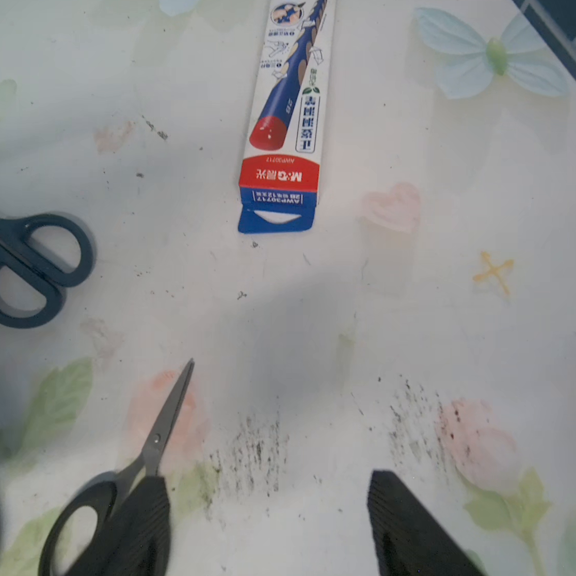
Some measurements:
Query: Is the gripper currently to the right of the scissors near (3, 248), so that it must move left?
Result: Yes.
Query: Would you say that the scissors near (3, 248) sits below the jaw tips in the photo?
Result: No.
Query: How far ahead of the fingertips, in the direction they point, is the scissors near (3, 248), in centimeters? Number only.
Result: 13.7
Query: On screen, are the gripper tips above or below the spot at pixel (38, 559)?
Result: Above.
